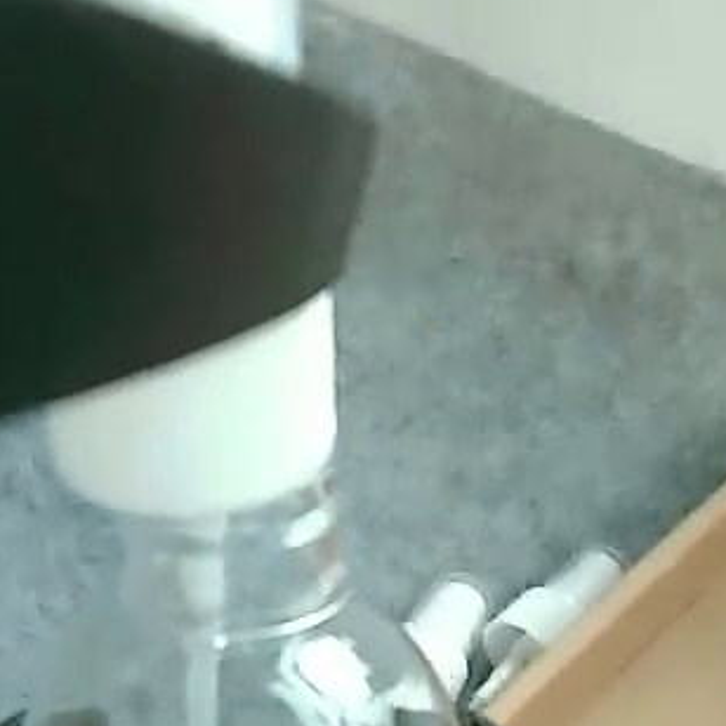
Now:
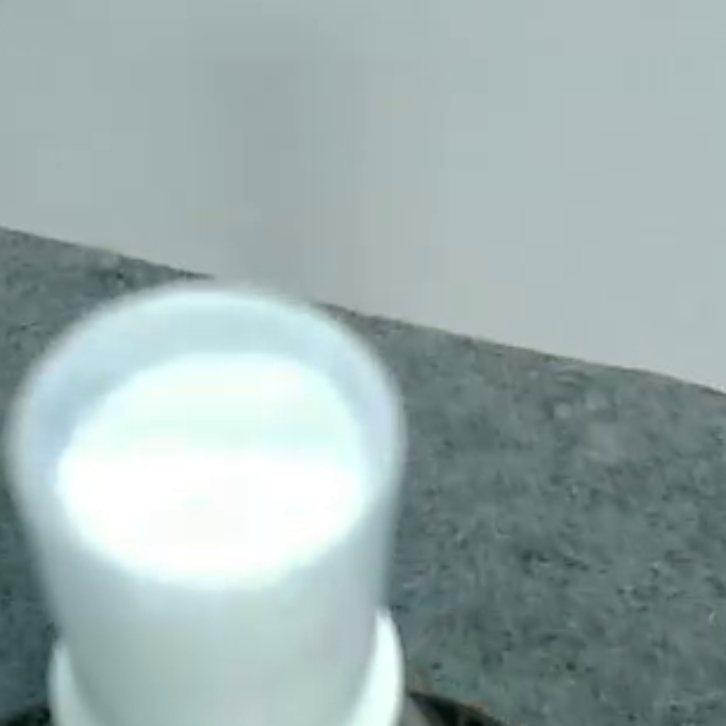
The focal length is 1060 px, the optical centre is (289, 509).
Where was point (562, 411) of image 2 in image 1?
out of view
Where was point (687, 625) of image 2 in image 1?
out of view
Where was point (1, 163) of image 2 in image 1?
[648, 119]
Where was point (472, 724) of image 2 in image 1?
on the gripper
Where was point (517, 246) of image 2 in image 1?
out of view
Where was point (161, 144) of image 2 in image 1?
out of view
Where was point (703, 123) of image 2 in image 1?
out of view
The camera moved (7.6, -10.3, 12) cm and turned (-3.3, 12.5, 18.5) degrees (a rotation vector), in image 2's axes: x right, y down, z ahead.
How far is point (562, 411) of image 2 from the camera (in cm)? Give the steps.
Match in image 1: out of view, so can't triangulate
Depth by eye: about 27.5 cm
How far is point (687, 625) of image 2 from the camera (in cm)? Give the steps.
Match in image 1: out of view, so can't triangulate
Depth by eye: about 23.4 cm
